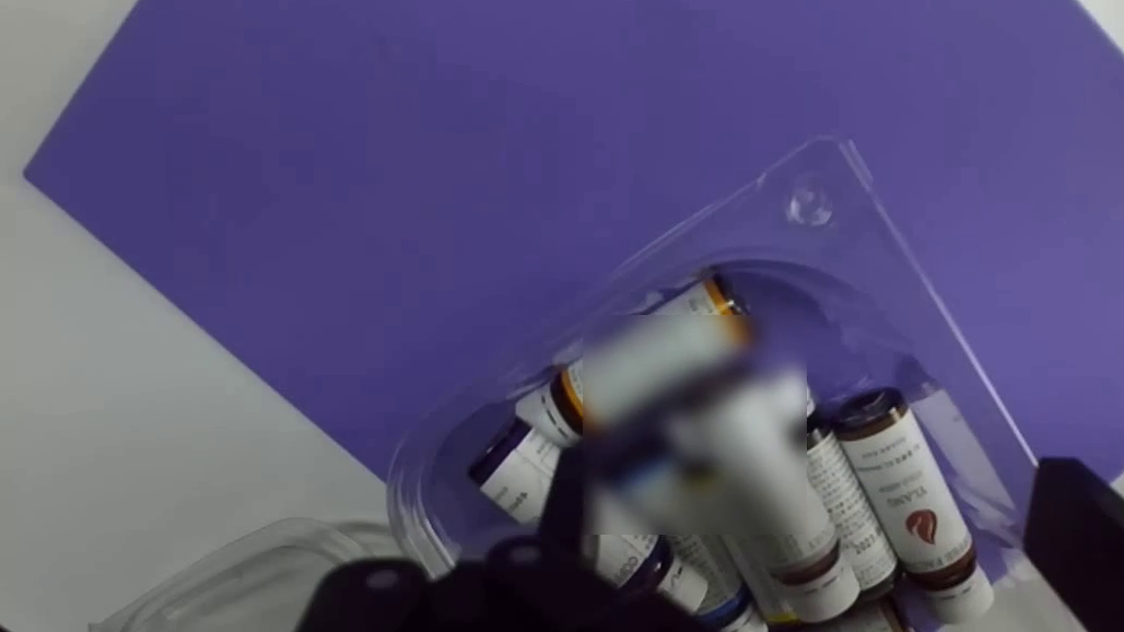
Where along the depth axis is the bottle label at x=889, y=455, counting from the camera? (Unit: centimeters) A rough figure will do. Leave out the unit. 25
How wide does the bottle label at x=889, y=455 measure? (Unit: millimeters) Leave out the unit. 24
